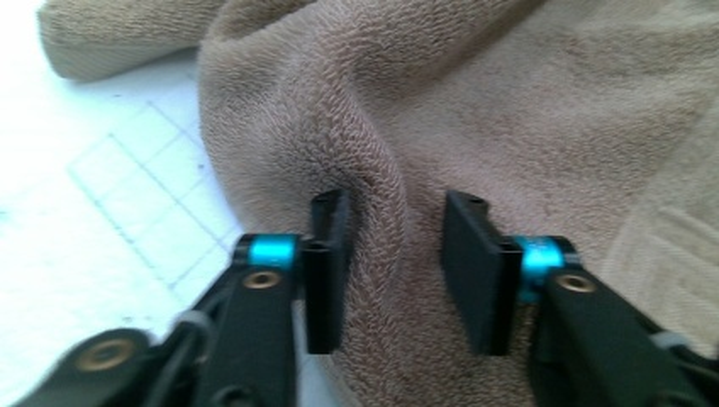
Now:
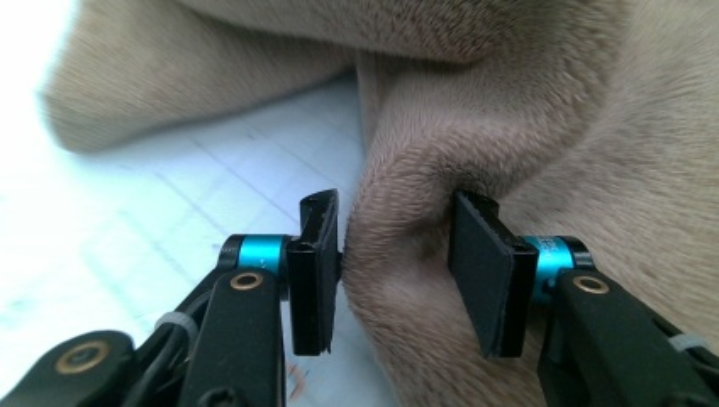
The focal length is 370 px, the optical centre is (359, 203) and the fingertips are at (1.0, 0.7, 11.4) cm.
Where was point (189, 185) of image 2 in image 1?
[178, 112]
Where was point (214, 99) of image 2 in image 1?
[208, 29]
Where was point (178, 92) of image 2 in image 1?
[177, 19]
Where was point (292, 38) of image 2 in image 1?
out of view
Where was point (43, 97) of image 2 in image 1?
[41, 16]
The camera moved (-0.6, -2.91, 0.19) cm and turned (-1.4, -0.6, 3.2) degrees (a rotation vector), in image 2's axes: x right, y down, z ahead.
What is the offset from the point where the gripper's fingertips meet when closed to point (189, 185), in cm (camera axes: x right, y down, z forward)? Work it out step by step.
In image 1: (178, 112)
Lens distortion: small
With the camera's turn undone = (178, 112) rotated by (1.4, 0.6, -3.2) degrees = (177, 113)
Disparity in y = 113 - 185 = -72 px
Pixels from centre = 113 - 203 = -90 px
Depth = (focal length * move down - pixels from centre * move ahead) / disparity = (370 * (-2.91) - (-90) * 0.19) / (-72) = (-1076.7 - (-17.1)) / (-72) = -1059.6 / (-72) = 14.7 cm
Right of the camera = (x - centre x) * depth / focal length = (189 - 359) * 14.7 / 370 = -6.8 cm
Down from the camera = (y - centre y) * depth / focal length = (185 - 203) * 14.7 / 370 = -0.7 cm
From the fingertips = (right, down, depth) - fingertips = (-6.8, -0.7, 14.7) - (1.0, 0.7, 11.4) = (-7.8, -1.4, 3.3) cm
Between the fingers? no
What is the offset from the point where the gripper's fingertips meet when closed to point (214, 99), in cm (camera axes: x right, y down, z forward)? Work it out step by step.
In image 1: (208, 29)
Lens distortion: small
With the camera's turn undone = (208, 29) rotated by (1.4, 0.6, -3.2) degrees = (201, 27)
Disparity in y = 27 - 99 = -72 px
Pixels from centre = 27 - 203 = -176 px
Depth = (focal length * move down - pixels from centre * move ahead) / disparity = (370 * (-2.91) - (-176) * 0.19) / (-72) = (-1076.7 - (-33.44)) / (-72) = -1043.26 / (-72) = 14.5 cm
Right of the camera = (x - centre x) * depth / focal length = (214 - 359) * 14.5 / 370 = -5.7 cm
Down from the camera = (y - centre y) * depth / focal length = (99 - 203) * 14.5 / 370 = -4.1 cm
From the fingertips = (right, down, depth) - fingertips = (-5.7, -4.1, 14.5) - (1.0, 0.7, 11.4) = (-6.7, -4.8, 3.1) cm
Between the fingers? no
